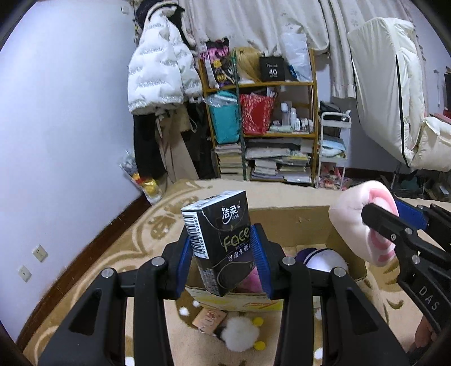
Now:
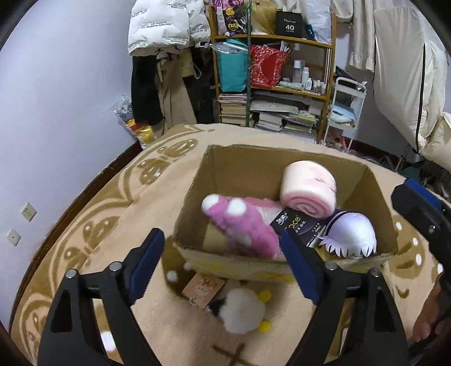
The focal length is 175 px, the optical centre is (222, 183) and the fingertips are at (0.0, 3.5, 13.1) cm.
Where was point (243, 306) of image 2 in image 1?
[239, 329]
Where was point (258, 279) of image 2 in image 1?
[251, 310]
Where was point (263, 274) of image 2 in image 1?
[254, 304]
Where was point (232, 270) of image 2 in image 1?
[230, 303]
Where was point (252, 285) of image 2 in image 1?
[248, 314]
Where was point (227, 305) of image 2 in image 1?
[227, 329]
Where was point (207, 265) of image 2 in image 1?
[210, 300]
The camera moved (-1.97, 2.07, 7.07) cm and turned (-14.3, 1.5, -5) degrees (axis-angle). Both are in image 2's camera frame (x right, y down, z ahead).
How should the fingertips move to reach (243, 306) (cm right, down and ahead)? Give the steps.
Match in image 1: (239, 329)
Lens distortion: too large to triangulate
Depth by eye ≈ 15.3 cm
Right of the camera ≈ 2.3 cm
Down from the camera ≈ 13.3 cm
From the fingertips = (right, down, depth) − fingertips = (2.3, 13.3, 15.3) − (0.0, 3.5, 13.1) = (2.3, 9.8, 2.2) cm
Between the fingers? no
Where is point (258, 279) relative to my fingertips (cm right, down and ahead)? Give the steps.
Match in image 1: (251, 310)
Lens distortion: too large to triangulate
Depth by eye ≈ 19.1 cm
Right of the camera ≈ 4.4 cm
Down from the camera ≈ 12.0 cm
From the fingertips = (right, down, depth) − fingertips = (4.4, 12.0, 19.1) − (0.0, 3.5, 13.1) = (4.4, 8.5, 6.0) cm
Between the fingers? no
